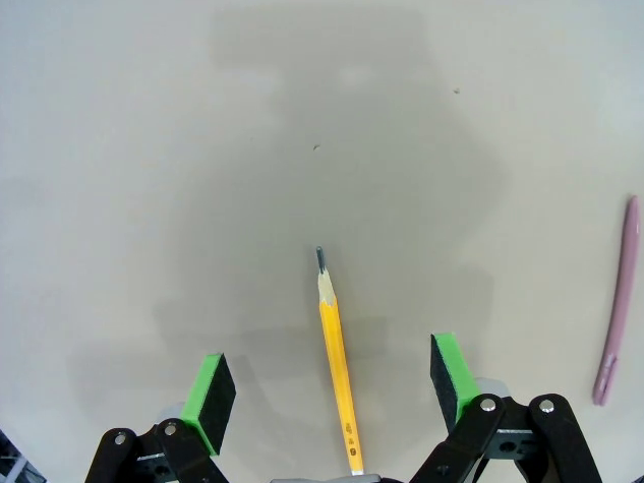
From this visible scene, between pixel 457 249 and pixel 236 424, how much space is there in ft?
0.49

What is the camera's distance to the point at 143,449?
0.289ft

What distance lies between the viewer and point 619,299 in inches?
6.09

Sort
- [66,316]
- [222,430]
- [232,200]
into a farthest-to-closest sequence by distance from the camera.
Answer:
[66,316]
[232,200]
[222,430]

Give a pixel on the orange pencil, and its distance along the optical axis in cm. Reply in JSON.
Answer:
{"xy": [338, 364], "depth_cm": 16.1}

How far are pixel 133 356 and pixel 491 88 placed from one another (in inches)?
8.27

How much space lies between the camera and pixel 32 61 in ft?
0.39

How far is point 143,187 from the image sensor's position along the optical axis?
14.1 cm

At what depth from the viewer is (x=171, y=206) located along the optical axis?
14.3 centimetres

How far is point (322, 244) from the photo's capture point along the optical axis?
148mm

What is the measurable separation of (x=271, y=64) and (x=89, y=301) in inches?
5.64

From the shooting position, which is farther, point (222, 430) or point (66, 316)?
point (66, 316)

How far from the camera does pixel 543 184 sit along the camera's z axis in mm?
137

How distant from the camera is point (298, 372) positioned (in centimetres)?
17.2

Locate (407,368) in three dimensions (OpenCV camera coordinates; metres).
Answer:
(0.042, 0.062, 0.171)

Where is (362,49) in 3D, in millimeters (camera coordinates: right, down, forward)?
(15, -70, 121)

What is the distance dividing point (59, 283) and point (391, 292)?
16.7 centimetres

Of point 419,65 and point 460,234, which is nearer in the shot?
point 419,65
